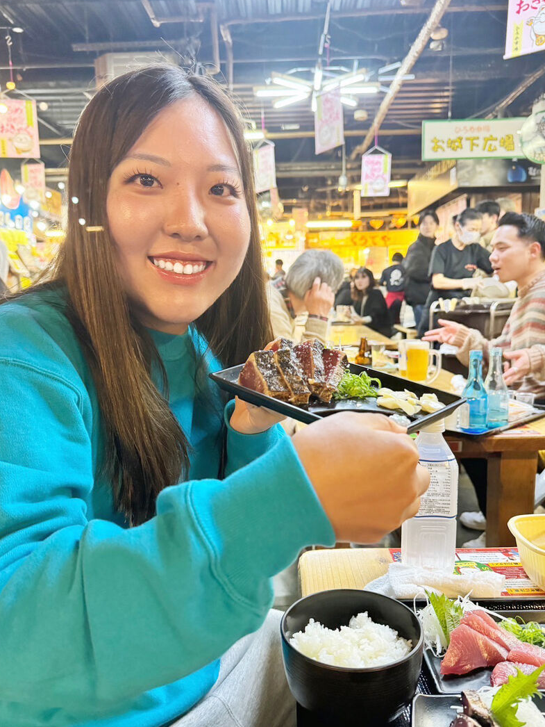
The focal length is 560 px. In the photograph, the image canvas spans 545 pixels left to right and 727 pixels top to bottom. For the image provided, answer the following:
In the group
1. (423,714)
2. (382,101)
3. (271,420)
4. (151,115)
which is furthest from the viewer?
(382,101)

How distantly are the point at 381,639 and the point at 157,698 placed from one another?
1.22ft

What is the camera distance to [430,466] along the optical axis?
1.34m

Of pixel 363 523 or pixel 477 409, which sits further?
pixel 477 409

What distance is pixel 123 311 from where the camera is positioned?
103 centimetres

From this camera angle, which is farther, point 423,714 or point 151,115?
point 151,115

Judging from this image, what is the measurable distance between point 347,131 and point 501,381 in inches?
417

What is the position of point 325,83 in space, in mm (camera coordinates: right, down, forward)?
(700, -3710, 7552)

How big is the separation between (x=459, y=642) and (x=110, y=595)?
0.64 metres

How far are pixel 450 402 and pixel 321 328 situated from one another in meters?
2.52

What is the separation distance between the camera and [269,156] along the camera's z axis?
26.0 feet

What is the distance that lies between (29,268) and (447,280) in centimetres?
647

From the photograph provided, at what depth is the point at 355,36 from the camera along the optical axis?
8164 mm

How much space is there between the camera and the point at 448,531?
1372 millimetres

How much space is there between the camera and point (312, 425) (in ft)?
2.43

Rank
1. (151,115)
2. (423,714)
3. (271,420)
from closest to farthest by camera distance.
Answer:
(423,714), (151,115), (271,420)

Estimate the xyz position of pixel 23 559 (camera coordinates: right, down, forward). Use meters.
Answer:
(-0.29, 0.23, 0.64)

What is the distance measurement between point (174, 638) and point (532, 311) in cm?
380

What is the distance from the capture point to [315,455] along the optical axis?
2.22 feet

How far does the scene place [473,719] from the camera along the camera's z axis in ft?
2.51

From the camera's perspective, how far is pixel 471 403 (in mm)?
2426

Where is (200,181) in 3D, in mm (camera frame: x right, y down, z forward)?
(-132, -333, 1033)

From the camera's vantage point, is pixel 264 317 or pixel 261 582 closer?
pixel 261 582
